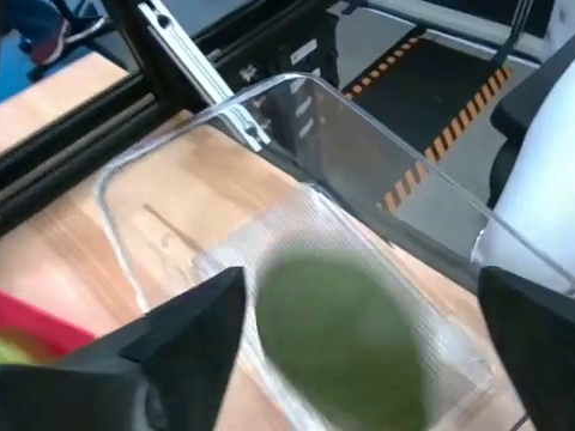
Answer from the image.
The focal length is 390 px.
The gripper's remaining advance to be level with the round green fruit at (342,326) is 12.8 cm.
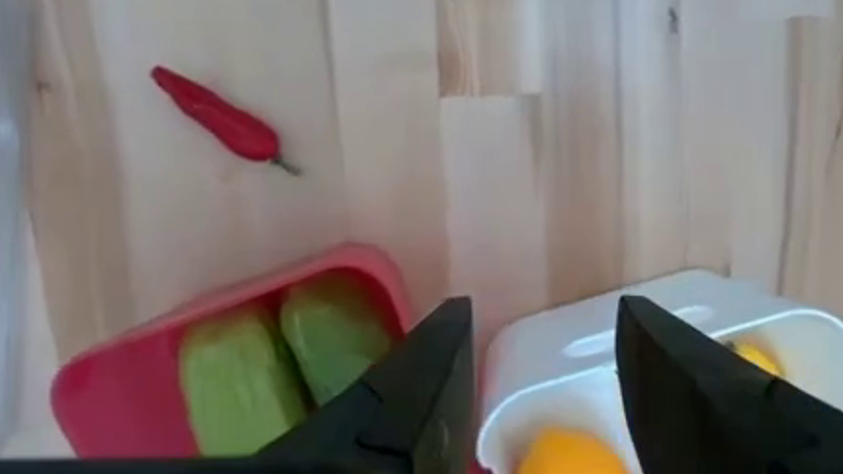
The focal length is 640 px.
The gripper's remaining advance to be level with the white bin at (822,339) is 10.8 cm.
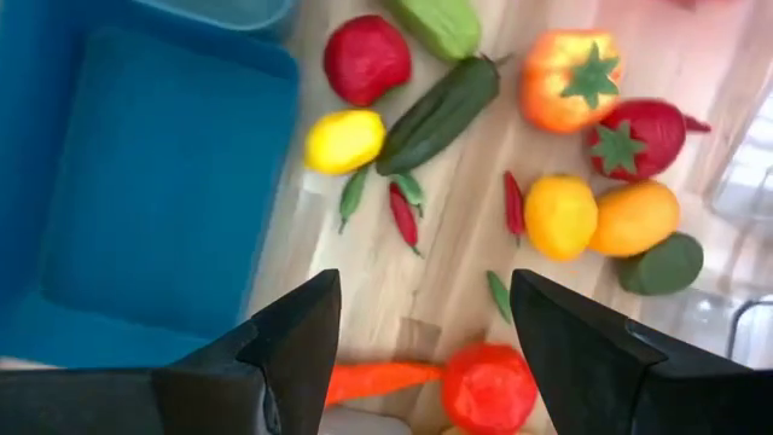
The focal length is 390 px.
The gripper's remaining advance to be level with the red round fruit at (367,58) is 19.7 cm.
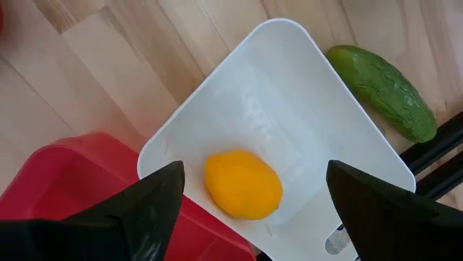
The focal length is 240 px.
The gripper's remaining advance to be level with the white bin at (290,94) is 13.7 cm.
